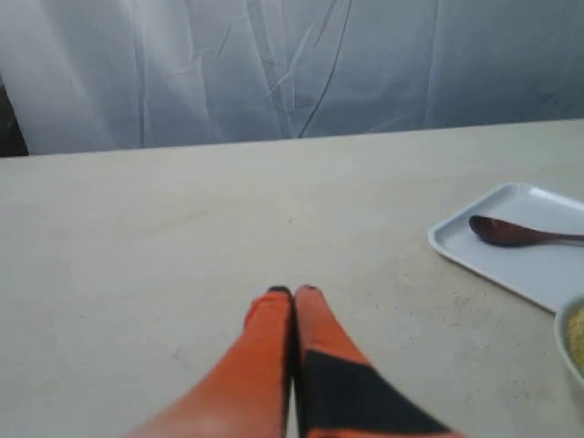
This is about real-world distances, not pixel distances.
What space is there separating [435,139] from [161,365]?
0.513m

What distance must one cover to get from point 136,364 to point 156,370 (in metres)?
0.017

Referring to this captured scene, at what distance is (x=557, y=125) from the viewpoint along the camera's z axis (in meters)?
0.708

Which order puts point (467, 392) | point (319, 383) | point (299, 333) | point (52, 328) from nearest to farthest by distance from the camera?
point (319, 383)
point (299, 333)
point (467, 392)
point (52, 328)

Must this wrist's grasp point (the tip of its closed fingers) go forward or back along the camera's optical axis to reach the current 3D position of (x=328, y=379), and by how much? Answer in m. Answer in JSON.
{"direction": "back", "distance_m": 0.045}

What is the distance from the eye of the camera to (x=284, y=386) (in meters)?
0.075

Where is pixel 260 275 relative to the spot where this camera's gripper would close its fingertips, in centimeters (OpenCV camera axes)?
(-3.0, 3.9, 29.8)

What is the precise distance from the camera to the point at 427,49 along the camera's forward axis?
0.767 meters

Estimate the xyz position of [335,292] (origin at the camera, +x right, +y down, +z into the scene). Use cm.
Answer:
(3.9, 8.2, 39.4)

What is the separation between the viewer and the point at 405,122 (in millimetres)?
832

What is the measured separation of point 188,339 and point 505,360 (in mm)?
237

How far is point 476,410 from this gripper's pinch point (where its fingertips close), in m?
0.236

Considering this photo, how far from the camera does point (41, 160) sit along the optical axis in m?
0.645

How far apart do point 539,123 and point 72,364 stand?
716mm

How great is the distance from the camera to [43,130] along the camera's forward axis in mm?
783

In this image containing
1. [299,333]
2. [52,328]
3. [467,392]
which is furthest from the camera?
[52,328]

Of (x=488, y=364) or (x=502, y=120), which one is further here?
(x=502, y=120)

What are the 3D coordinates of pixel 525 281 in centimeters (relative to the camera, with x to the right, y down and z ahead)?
(20.6, 7.3, 39.8)

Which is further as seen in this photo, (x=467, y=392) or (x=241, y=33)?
(x=241, y=33)

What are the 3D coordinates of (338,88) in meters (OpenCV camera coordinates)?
(0.087, -0.199, 0.807)

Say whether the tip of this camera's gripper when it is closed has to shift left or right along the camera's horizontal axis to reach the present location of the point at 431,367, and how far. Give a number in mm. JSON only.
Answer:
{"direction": "right", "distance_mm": 99}

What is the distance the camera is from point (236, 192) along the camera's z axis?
0.555 metres

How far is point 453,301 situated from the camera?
1.250ft

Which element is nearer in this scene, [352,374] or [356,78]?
[352,374]

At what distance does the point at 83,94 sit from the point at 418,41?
0.570 meters

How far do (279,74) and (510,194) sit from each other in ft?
1.429

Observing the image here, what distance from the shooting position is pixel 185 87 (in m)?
0.775
